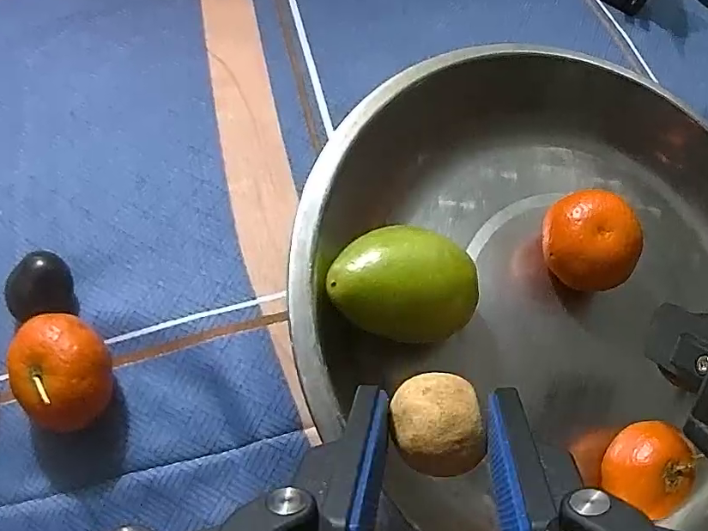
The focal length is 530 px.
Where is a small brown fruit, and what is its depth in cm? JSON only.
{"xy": [437, 423], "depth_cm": 11.4}
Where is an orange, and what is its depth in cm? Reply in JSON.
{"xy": [59, 371], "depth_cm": 12.2}
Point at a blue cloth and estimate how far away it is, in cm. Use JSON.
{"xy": [36, 122], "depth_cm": 17.6}
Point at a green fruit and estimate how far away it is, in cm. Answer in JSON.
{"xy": [402, 283], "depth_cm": 15.2}
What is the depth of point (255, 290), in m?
0.176
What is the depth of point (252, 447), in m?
0.154
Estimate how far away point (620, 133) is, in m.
0.239
